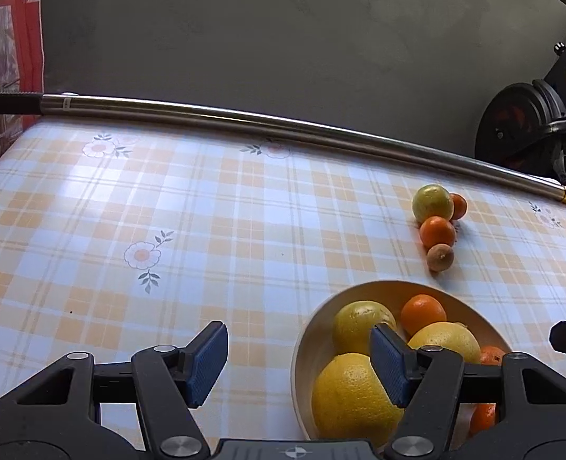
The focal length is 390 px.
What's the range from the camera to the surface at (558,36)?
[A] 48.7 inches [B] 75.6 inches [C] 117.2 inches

A

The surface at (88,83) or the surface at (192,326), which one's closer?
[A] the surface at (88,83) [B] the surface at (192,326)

B

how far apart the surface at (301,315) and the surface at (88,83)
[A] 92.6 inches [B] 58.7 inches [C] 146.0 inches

B

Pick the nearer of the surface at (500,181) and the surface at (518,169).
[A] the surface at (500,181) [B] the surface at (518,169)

A

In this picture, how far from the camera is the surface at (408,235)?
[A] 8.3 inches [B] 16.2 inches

B

